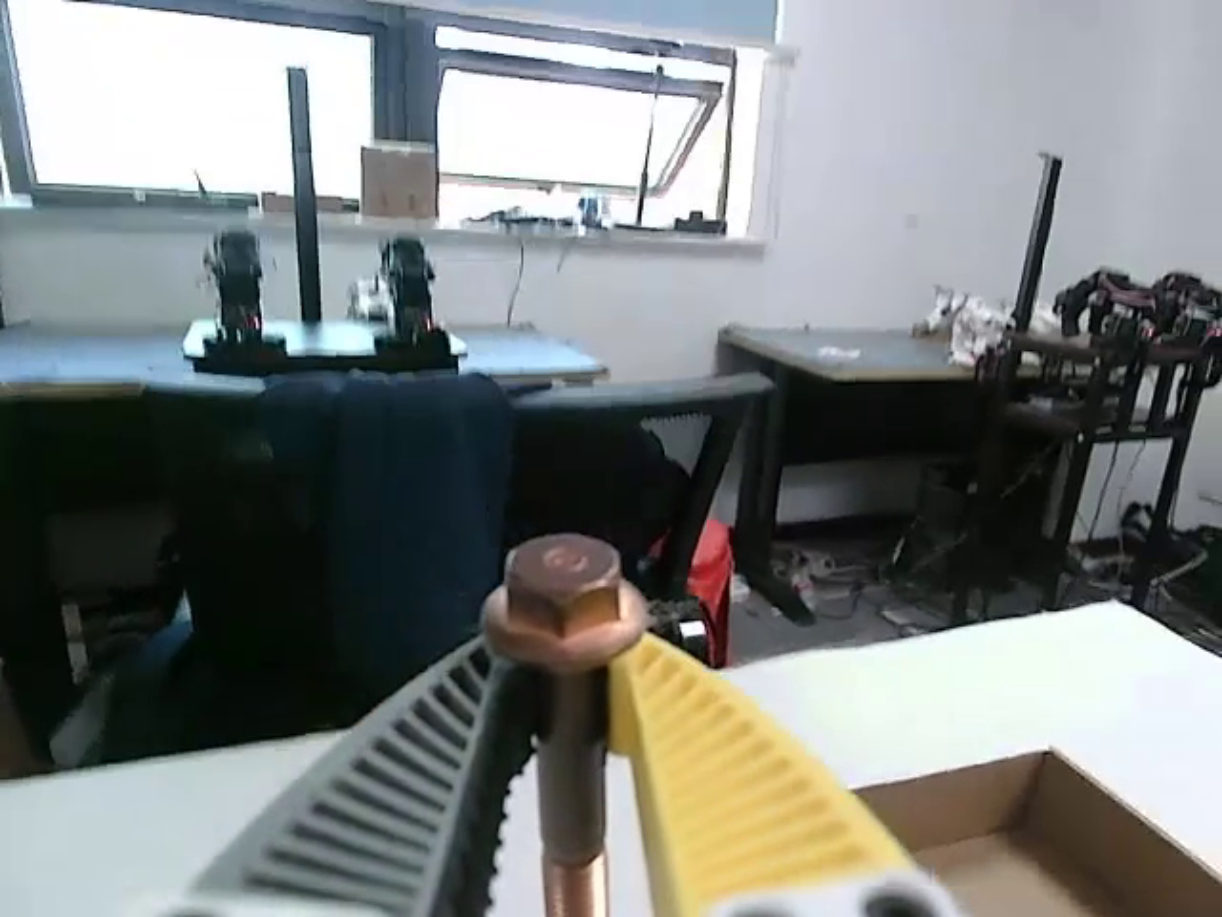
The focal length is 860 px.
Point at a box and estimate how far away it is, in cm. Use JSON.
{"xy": [396, 170], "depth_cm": 222.3}
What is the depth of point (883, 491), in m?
2.79
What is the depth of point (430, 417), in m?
0.61
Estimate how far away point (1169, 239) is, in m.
2.80
